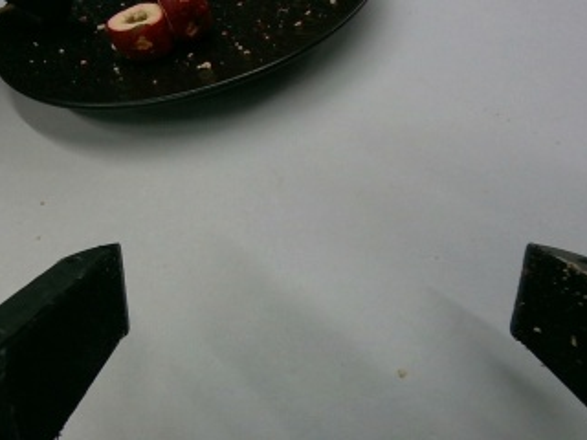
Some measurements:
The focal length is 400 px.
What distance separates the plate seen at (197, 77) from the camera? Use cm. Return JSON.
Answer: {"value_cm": 16.4}
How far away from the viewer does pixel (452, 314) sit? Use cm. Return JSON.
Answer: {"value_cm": 11.7}
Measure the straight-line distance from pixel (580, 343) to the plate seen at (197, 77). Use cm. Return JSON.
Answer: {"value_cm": 15.3}
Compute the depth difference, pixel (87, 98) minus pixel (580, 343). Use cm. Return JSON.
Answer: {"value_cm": 9.1}
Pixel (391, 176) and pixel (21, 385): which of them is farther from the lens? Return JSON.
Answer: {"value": "pixel (391, 176)"}
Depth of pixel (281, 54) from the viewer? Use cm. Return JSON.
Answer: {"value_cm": 16.2}
